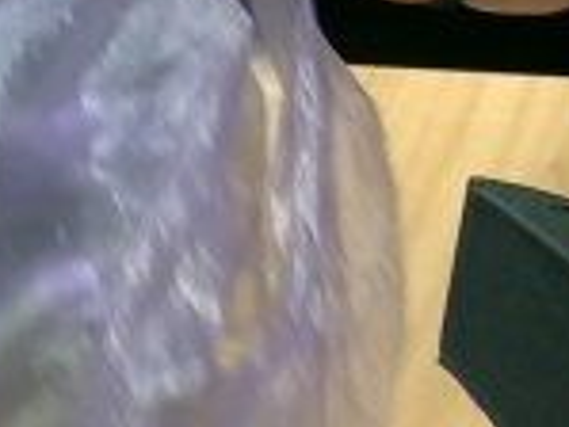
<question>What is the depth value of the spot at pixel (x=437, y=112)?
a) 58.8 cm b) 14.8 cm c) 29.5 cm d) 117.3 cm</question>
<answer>a</answer>
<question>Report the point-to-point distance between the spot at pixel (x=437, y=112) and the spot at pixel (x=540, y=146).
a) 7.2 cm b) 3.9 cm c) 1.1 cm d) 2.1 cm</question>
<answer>a</answer>
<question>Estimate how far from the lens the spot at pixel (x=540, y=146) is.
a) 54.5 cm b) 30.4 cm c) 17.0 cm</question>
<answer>a</answer>
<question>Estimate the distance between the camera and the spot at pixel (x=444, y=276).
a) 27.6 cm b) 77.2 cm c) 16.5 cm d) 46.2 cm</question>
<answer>d</answer>
